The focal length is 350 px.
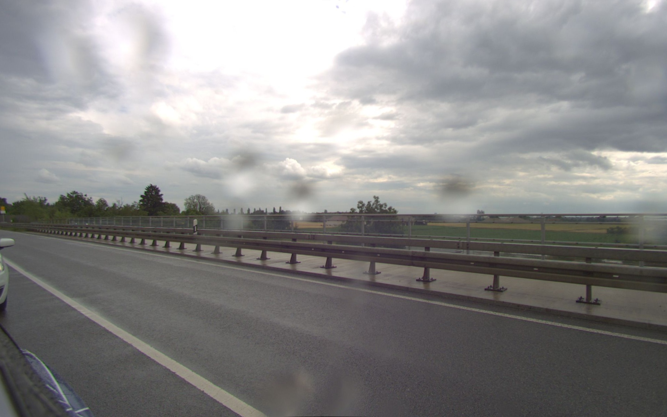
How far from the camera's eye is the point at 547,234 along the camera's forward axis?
27.4 feet

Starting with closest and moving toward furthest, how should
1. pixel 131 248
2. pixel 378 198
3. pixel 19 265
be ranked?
pixel 19 265 < pixel 131 248 < pixel 378 198

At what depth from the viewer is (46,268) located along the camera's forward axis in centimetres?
1008

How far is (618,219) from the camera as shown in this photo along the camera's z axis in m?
7.68

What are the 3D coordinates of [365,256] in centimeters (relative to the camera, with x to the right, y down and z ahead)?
(81, 105, 763)

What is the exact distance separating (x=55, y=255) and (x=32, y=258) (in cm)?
94

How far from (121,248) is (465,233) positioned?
584 inches

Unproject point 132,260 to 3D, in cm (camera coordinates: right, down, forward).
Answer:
(-648, 172, 1146)

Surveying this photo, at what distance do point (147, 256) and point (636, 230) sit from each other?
14264 millimetres

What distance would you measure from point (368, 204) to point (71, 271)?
39.3 metres

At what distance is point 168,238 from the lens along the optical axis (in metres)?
14.3

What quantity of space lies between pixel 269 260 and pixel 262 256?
106 cm

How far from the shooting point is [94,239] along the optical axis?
2217 centimetres

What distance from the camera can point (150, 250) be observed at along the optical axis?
1426 cm

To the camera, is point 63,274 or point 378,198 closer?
point 63,274

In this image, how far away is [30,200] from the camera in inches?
2864

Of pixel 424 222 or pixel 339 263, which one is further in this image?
pixel 424 222

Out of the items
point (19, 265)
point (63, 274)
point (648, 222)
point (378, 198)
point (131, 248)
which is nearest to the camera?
point (648, 222)

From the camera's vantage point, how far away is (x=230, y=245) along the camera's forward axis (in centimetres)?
1115

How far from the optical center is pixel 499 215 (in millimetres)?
8939

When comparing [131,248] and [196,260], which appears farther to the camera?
[131,248]

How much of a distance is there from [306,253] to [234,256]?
3534 mm

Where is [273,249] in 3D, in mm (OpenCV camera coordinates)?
(-1548, 1158, 9739)
